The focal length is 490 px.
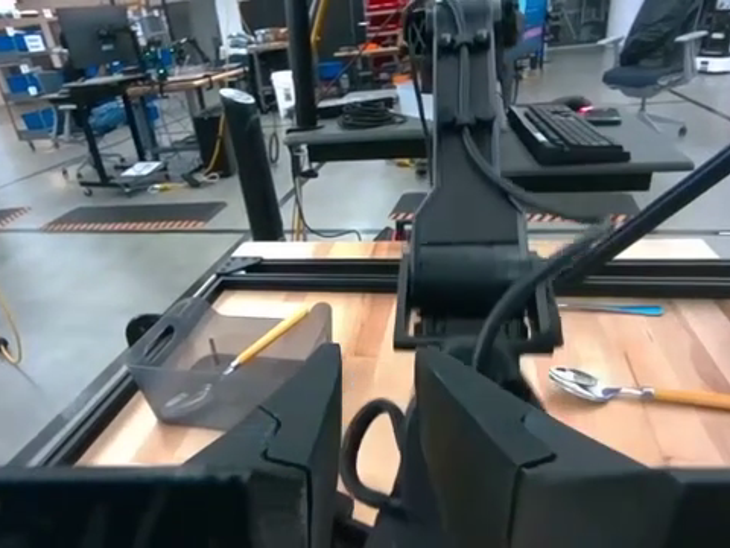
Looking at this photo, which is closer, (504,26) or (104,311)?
(504,26)

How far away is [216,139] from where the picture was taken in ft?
14.17

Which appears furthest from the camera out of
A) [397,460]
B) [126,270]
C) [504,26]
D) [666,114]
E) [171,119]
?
[171,119]

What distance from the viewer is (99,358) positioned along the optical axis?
2.14m

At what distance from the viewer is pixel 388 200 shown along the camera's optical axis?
3.47m

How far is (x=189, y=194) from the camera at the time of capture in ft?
13.52

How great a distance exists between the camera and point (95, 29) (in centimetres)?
367.8

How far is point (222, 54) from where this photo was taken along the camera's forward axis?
5141 millimetres

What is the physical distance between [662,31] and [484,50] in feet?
16.67

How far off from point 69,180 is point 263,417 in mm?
5674

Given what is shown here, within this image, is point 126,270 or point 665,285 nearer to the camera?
point 665,285

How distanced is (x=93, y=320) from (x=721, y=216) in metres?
3.37

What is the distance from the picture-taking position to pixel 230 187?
165.38 inches

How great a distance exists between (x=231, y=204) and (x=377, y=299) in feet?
10.89

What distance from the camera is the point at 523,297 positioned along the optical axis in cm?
26.1

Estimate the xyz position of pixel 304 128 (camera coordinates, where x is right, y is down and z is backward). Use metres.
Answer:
(-0.135, -0.323, -1.092)

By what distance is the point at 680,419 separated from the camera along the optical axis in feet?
1.53

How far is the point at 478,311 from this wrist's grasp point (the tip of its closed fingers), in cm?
17.1

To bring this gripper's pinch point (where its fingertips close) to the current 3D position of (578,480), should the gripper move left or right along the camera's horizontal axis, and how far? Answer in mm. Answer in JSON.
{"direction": "right", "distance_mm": 18}

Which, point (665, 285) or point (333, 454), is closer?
point (333, 454)

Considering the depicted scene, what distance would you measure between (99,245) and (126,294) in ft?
2.94

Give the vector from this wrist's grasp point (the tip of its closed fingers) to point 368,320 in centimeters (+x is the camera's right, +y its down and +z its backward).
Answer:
(0.1, 4.2, -54.8)

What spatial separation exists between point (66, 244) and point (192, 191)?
1156mm

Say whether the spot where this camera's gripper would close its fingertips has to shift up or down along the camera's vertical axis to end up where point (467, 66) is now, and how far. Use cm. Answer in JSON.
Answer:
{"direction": "up", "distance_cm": 15.5}

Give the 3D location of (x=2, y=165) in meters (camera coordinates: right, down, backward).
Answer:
(-3.893, -1.168, -5.016)

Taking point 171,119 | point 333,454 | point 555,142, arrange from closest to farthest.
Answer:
point 333,454 → point 555,142 → point 171,119

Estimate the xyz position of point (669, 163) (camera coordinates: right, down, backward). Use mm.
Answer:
(551, -200, -924)
